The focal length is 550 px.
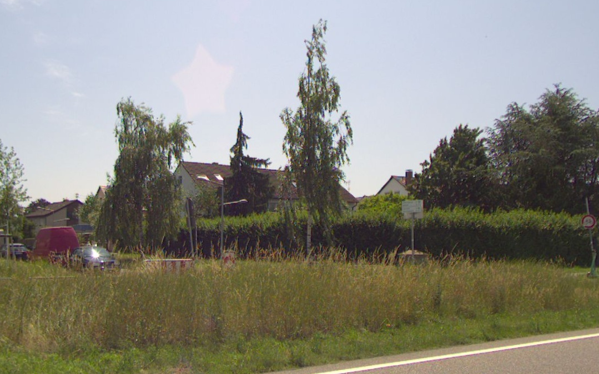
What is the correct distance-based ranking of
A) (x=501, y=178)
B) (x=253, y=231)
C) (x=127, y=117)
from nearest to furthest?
(x=253, y=231), (x=127, y=117), (x=501, y=178)

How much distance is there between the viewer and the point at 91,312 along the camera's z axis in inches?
256

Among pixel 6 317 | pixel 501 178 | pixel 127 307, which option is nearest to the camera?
pixel 6 317

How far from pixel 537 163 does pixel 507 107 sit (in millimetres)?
6428

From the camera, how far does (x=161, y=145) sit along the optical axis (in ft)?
131

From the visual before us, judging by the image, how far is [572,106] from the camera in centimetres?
4366

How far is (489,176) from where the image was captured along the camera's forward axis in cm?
4774

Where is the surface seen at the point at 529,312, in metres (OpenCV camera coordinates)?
(3.82, 2.05, 9.80)

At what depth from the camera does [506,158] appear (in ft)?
148

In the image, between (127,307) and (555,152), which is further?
(555,152)

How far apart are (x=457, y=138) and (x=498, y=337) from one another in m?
39.5

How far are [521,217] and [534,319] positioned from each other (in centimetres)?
2472

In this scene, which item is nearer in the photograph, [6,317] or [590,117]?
[6,317]

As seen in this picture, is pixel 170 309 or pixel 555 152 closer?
pixel 170 309

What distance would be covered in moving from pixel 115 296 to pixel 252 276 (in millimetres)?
2087

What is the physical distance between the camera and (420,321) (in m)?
9.14

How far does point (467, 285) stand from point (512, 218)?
2293 cm

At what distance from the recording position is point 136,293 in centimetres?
705

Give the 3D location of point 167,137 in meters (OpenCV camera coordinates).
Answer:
(-9.89, -3.62, 40.35)

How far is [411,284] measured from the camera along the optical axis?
10.1 metres

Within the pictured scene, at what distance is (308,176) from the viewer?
2748 cm

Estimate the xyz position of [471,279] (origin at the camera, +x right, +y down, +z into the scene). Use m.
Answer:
(3.26, 1.74, 11.11)

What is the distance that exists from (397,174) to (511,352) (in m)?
70.0
